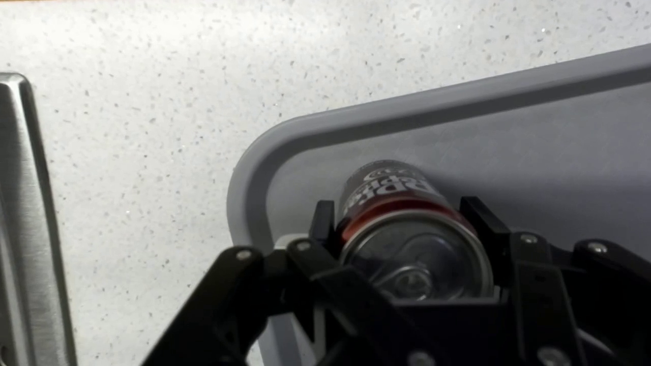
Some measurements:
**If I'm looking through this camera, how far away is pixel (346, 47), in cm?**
22.1cm

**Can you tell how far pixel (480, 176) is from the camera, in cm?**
22.8cm

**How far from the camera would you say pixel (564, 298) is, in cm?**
8.8cm

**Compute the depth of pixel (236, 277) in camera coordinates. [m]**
0.106m

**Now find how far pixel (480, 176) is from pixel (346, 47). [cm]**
11.3cm

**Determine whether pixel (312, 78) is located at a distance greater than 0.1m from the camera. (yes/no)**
yes

